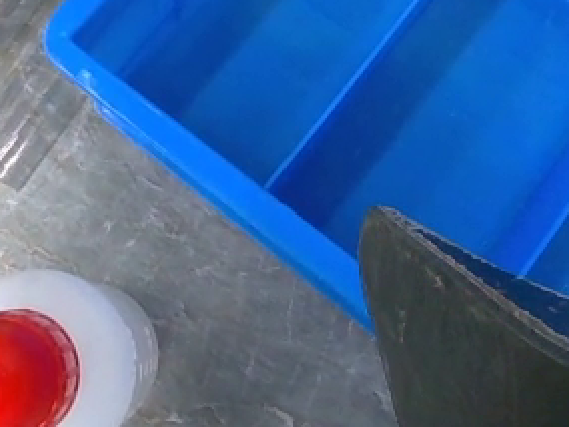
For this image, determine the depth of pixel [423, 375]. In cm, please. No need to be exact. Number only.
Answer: 13
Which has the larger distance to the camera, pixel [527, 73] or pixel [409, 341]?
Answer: pixel [527, 73]
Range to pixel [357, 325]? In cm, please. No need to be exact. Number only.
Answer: 33
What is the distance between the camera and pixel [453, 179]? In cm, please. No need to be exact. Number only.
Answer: 34
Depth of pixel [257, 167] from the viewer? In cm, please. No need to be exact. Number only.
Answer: 33
